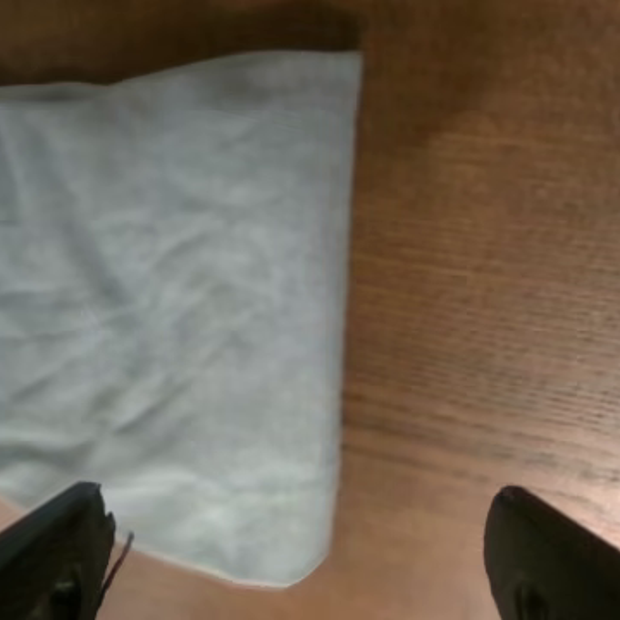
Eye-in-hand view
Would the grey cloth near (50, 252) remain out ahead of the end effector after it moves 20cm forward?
no

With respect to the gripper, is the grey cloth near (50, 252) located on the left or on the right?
left

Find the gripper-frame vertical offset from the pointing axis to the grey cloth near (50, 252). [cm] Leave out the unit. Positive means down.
-1.6

